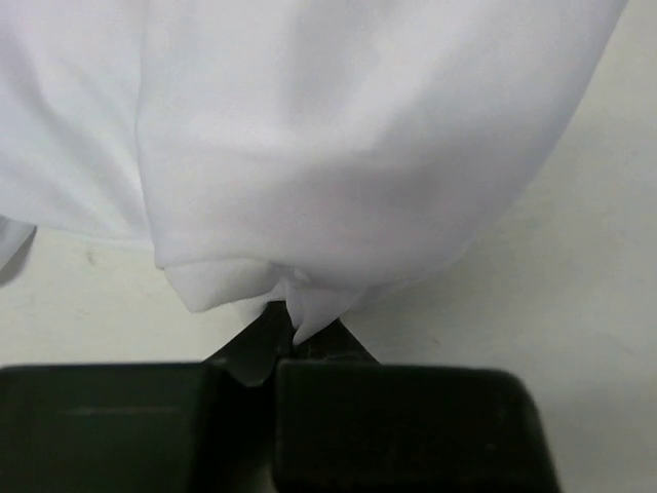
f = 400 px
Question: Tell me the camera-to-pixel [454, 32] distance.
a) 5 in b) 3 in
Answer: a

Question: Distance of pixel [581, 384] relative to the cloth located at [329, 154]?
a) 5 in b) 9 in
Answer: a

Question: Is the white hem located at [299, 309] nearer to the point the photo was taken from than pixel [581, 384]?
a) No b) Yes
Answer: b

